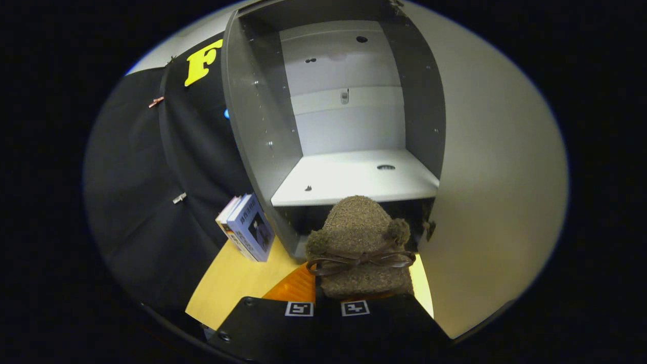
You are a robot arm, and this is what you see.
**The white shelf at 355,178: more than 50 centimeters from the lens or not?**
No.

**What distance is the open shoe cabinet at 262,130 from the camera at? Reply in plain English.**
It's about 31.0 centimeters away.

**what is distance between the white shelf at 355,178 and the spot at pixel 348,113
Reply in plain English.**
It comes to 25.6 centimeters.

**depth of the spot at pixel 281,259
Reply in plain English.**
Depth: 53.5 centimeters.

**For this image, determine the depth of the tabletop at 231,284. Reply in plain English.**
42.8 centimeters from the camera.

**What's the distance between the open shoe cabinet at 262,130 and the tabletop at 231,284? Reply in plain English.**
Roughly 59.3 centimeters.

